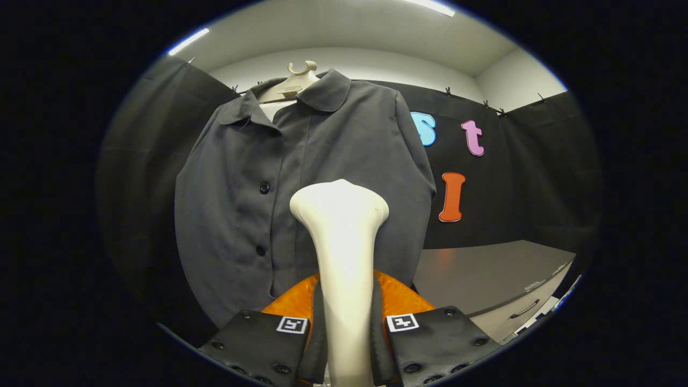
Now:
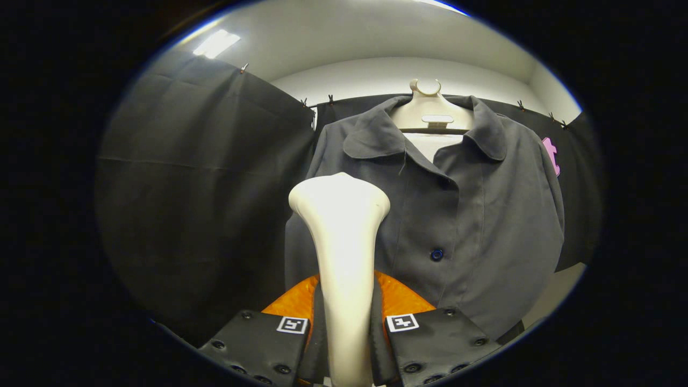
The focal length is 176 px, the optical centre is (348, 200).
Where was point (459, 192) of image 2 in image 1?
[283, 137]
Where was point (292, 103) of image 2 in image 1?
[222, 90]
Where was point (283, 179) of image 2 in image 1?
hidden
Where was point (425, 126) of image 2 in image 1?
[283, 96]
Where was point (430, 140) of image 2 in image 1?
[277, 105]
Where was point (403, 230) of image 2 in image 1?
[241, 169]
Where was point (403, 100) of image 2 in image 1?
[277, 81]
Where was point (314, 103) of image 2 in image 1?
[242, 88]
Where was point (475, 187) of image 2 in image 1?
[300, 133]
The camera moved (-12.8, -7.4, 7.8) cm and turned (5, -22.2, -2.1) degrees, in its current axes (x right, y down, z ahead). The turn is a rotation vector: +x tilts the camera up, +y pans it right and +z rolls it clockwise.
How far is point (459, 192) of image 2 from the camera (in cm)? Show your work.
Match in image 1: (283, 137)
Lens distortion: too large to triangulate
Depth ≈ 18.3 cm
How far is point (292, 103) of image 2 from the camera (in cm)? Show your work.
Match in image 1: (222, 90)
Lens distortion: too large to triangulate
Depth ≈ 96.9 cm
